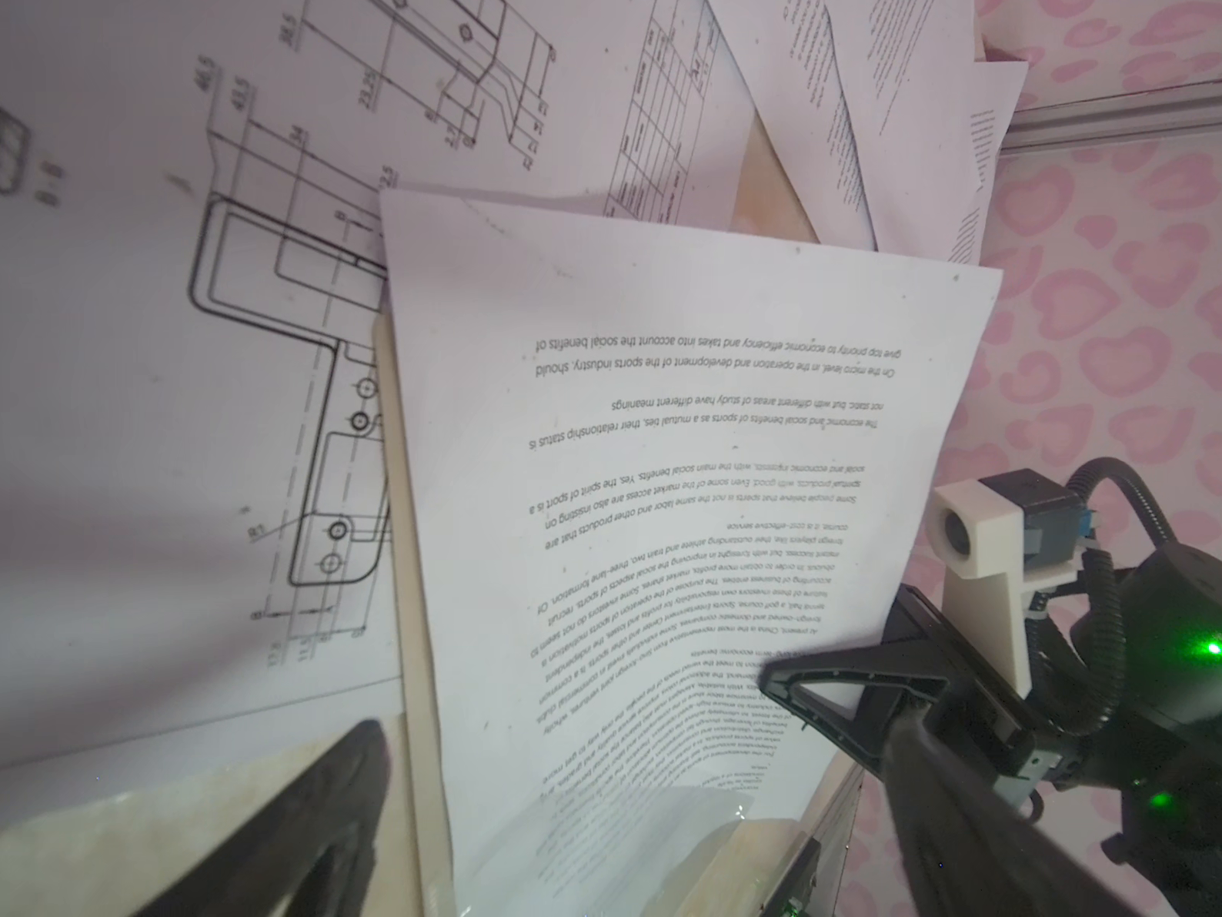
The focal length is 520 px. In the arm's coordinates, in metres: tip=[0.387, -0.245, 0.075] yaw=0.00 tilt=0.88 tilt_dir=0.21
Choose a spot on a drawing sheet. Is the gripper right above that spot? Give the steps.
Drawing sheet: pixel (160, 148)
Spot straight below the gripper: (437, 615)
Offset right in the picture ≈ -0.035 m
Offset up in the picture ≈ 0.095 m
Picture right, in the arm's axes = (cos(yaw), sin(yaw)) = (cos(0.00), sin(0.00)) = (1.000, 0.000)
Picture up, in the arm's axes = (-sin(yaw), cos(yaw)) = (0.000, 1.000)
Move = offset right × picture right + offset up × picture up = -0.035 × (1.000, 0.000) + 0.095 × (0.000, 1.000) = (-0.035, 0.095) m
Target = tip + move = (0.387, -0.245) + (-0.035, 0.095) = (0.352, -0.150) m
Distance to move = √((-0.035)² + 0.095²) = 0.101 m
Lined up (within 0.02 m)? 0.101 ≥ 0.02, so no
